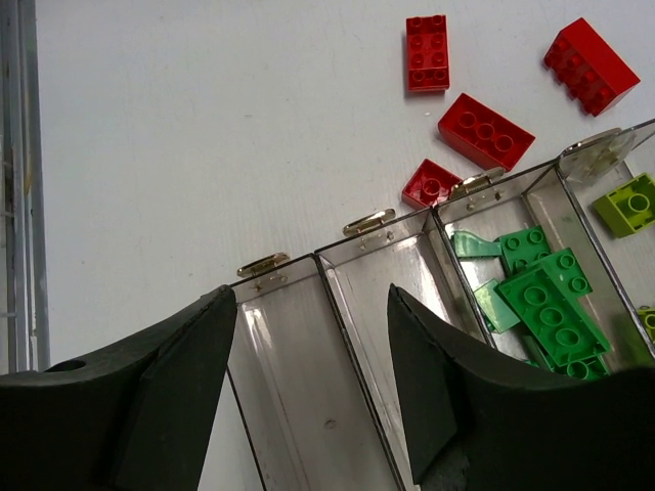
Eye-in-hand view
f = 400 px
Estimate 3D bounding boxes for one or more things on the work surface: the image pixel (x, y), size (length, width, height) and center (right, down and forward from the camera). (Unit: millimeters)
1. red toy brick: [593, 74]; [64, 26, 31]; [193, -129, 298] mm
2. red toy brick: [427, 52]; [64, 32, 22]; [81, -150, 324] mm

